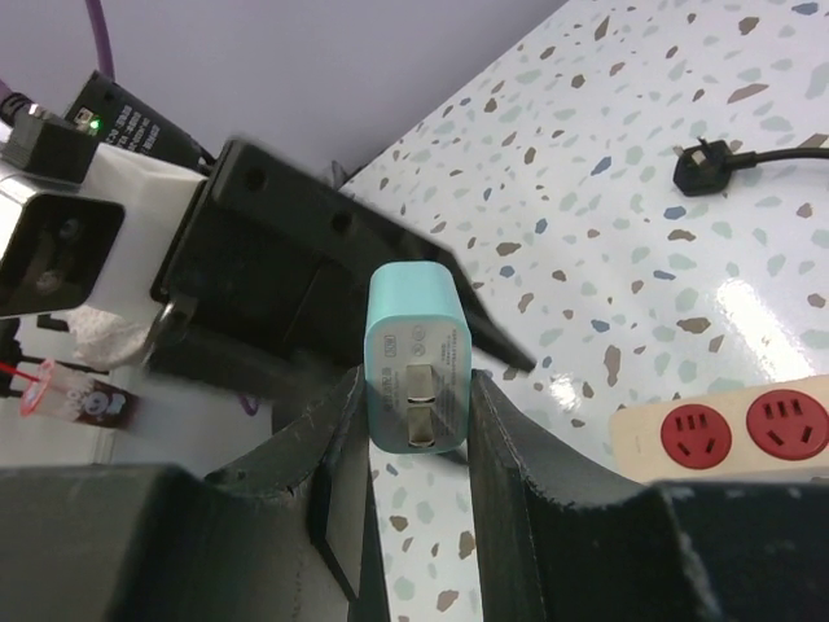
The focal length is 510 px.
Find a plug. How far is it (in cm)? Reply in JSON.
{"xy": [419, 340], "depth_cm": 12.5}
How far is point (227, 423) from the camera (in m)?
0.634
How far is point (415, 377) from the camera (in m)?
0.127
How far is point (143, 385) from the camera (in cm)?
83.2
